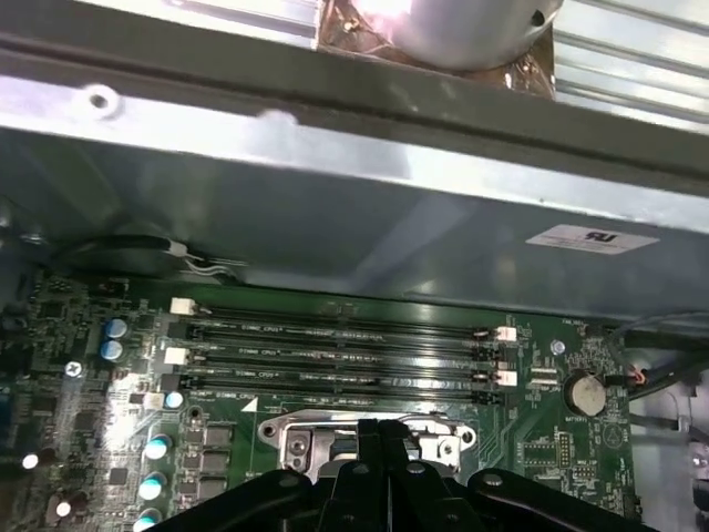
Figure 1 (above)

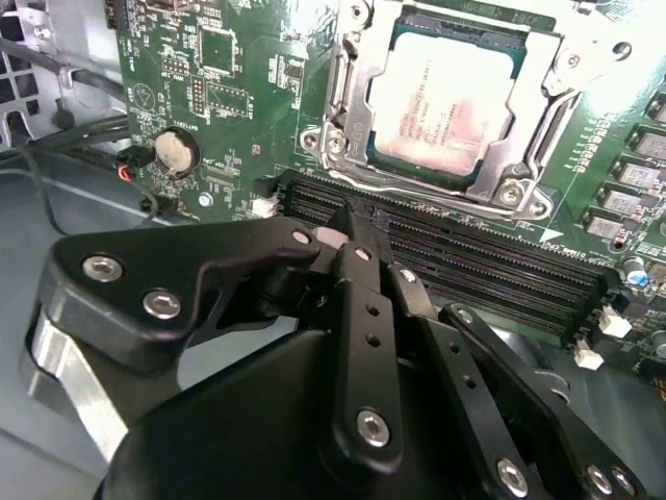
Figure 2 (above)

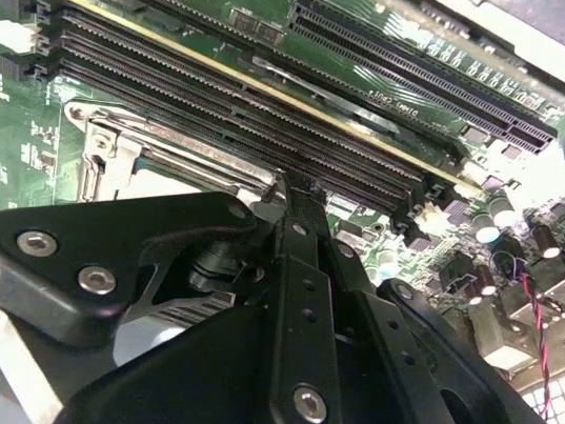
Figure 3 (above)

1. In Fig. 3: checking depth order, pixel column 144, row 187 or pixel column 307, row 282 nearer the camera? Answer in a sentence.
Pixel column 307, row 282 sits closer.
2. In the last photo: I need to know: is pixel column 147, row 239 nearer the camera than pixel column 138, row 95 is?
Yes.
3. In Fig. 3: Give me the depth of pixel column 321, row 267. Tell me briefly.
Close to 0.118m.
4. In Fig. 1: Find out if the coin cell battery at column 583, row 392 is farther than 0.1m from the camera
Yes.
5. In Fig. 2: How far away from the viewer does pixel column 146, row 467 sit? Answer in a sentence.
Its depth is about 0.050m.
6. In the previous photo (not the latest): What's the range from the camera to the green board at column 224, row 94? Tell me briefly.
Estimated at 0.176m.
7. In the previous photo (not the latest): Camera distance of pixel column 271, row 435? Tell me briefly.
Roughly 0.061m.
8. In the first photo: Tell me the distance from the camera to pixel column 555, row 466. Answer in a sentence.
That's 0.219m.
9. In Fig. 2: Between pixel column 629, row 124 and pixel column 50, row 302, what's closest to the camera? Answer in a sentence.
Pixel column 50, row 302 is closest.
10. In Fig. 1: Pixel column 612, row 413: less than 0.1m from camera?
No.
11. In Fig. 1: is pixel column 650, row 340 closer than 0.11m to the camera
No.
